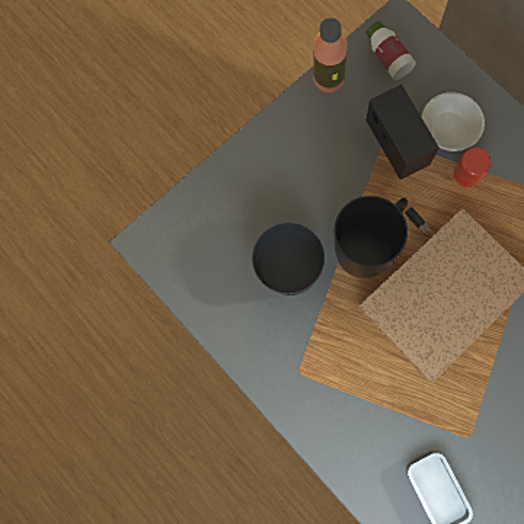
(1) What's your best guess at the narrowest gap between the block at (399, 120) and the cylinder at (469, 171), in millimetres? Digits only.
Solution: 37
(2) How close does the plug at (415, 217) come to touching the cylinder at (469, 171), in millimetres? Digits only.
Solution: 82
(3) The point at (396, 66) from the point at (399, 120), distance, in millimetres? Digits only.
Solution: 110
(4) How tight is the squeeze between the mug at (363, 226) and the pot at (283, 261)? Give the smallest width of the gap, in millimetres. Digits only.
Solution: 15
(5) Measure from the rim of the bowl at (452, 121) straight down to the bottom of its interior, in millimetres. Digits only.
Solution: 25
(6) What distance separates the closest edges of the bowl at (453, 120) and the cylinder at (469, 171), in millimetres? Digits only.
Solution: 9
